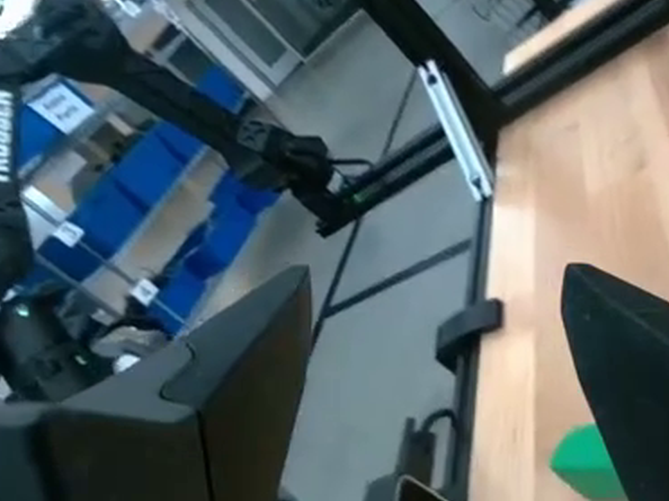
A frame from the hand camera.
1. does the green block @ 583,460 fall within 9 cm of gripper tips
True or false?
False
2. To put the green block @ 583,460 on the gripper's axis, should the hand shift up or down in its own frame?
Down
